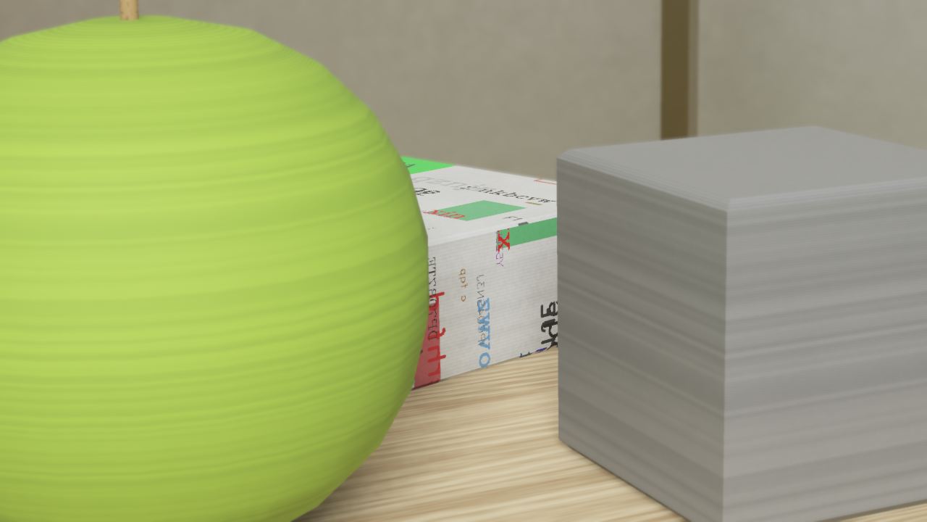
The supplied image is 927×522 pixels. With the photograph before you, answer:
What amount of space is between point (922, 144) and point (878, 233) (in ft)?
12.350

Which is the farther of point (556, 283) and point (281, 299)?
point (556, 283)

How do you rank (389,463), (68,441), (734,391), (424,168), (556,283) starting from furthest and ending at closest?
(424,168)
(556,283)
(389,463)
(734,391)
(68,441)

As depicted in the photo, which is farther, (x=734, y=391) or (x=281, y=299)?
(x=734, y=391)

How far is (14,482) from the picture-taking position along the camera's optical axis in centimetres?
22.2

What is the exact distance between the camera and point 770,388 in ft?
0.808

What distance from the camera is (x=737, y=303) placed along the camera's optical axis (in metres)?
0.241

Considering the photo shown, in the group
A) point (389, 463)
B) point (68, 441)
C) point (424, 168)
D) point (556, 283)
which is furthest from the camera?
point (424, 168)

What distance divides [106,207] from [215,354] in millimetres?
22

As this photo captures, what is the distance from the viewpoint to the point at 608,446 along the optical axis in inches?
10.86

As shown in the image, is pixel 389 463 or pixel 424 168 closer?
pixel 389 463

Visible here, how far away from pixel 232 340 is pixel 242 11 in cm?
415.9

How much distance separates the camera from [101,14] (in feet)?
14.487

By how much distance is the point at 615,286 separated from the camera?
268mm

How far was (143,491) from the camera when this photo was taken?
0.221 metres

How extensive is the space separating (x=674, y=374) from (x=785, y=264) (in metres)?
0.024

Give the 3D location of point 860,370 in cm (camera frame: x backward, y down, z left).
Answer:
(-25.2, 1.5, -5.6)

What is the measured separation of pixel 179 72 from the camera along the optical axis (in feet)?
0.738

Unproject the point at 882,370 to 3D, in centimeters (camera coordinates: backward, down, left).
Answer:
(-25.4, 1.5, -5.9)

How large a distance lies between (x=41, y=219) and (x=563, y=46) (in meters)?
3.907

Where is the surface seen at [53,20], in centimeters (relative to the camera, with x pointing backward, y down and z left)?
(-445.9, -59.7, 101.9)

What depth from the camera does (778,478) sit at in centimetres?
25.0

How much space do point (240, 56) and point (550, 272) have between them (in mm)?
124
